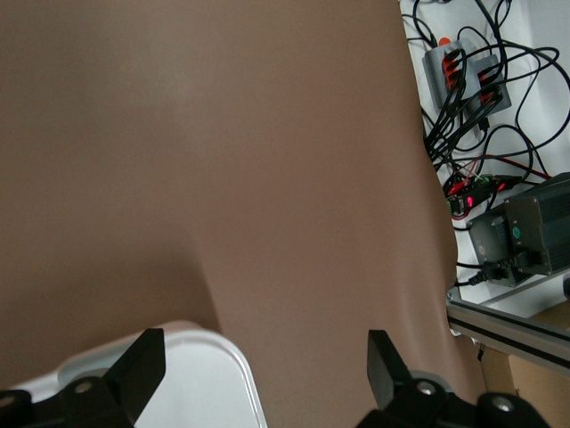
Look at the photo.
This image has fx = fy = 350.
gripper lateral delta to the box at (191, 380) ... Left by 3.0 in
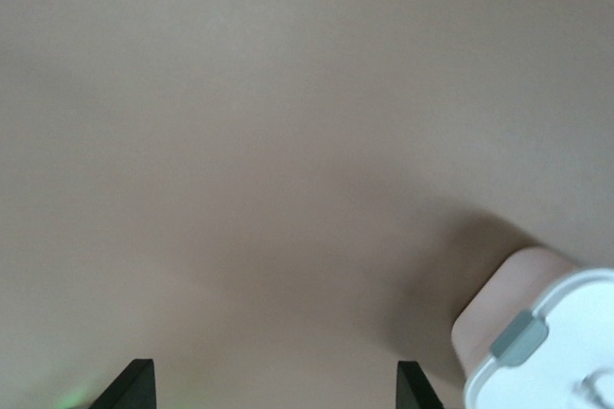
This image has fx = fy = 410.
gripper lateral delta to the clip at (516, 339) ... Right by 9.6 in
